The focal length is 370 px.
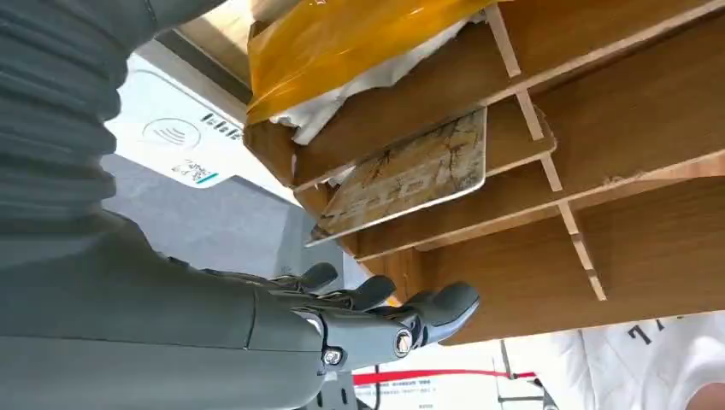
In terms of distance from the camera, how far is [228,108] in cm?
19.6

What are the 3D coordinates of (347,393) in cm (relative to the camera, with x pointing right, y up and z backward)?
(-5.1, -61.7, -121.8)

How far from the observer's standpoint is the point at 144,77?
17.1 cm

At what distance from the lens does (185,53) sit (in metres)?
0.18

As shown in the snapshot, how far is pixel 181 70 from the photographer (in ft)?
0.58

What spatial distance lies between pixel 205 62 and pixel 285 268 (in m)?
1.26

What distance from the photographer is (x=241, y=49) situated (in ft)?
0.64

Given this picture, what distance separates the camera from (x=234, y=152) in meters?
0.22

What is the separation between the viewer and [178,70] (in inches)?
6.91

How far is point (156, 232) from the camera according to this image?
2.15 metres

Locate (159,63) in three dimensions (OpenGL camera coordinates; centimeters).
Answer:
(-9.3, 6.6, -16.8)

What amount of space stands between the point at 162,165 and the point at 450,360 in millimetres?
4907

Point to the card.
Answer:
(409, 175)
